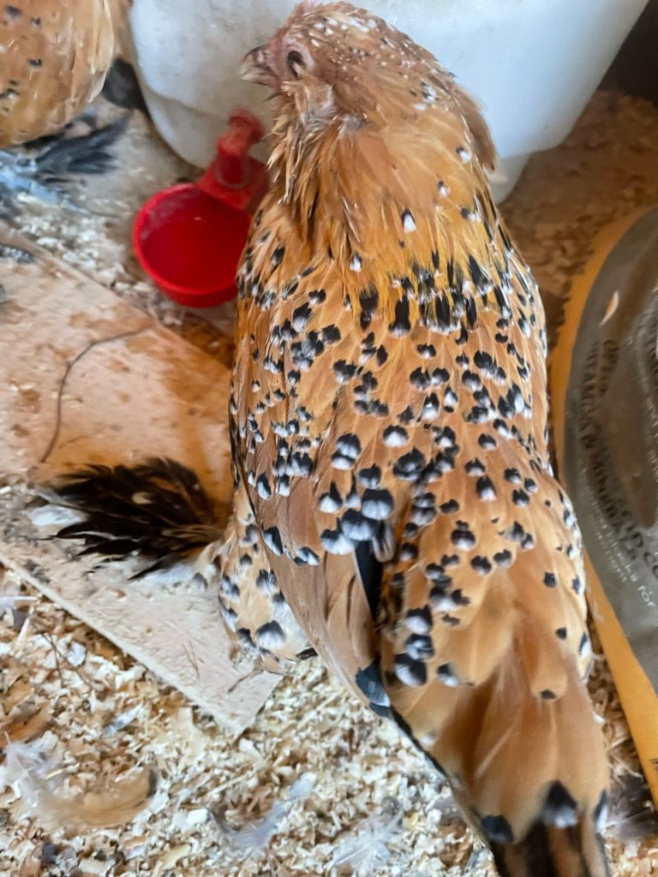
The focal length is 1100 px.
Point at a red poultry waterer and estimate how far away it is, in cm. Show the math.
Pixel: (205, 223)
Edges: (168, 295), (255, 119)
Apparent span = √((255 − 168)² + (295 − 119)²) = 196 px
Physical span ≈ 8.0 cm
Depth = focal length × physical span / apparent span = 1100 × 8.0 / 196 = 44.9 cm
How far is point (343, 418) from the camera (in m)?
0.316
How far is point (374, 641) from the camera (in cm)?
30.8
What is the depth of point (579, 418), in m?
0.421
